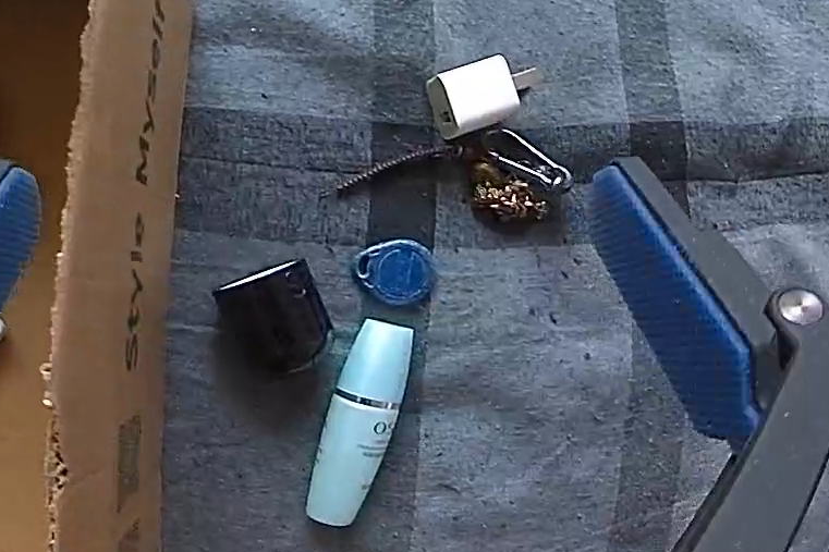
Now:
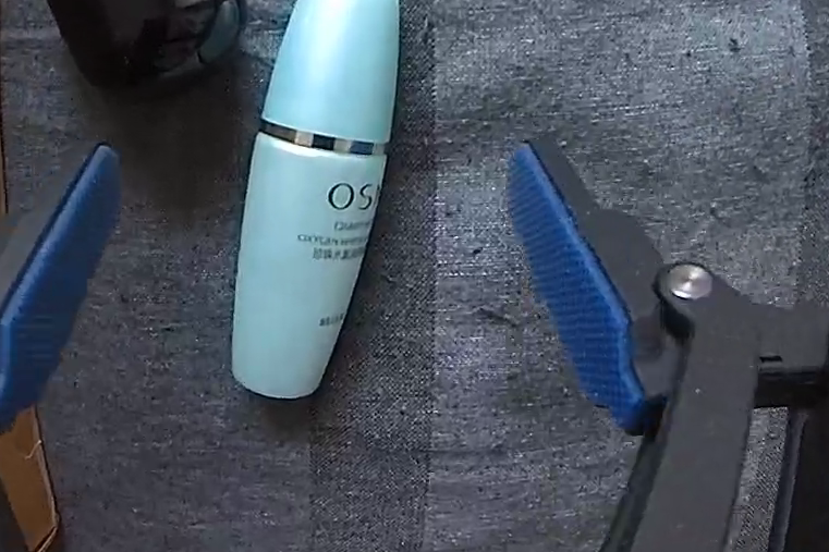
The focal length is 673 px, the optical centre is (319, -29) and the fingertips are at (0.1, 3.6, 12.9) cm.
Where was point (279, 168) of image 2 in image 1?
[344, 412]
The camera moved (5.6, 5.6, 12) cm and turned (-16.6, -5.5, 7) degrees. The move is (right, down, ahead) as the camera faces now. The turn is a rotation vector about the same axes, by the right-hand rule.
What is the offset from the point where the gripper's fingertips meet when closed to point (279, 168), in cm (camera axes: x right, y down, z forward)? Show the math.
Same point in image 1: (344, 412)
Lens distortion: too large to triangulate
Depth by eye ≈ 12.1 cm
Right of the camera ≈ -0.7 cm
Down from the camera ≈ 3.7 cm
Offset = (right, down, depth) - fingertips = (-0.7, 3.7, 12.1) - (0.1, 3.6, 12.9) = (-0.8, 0.1, -0.8) cm
Between the fingers? yes
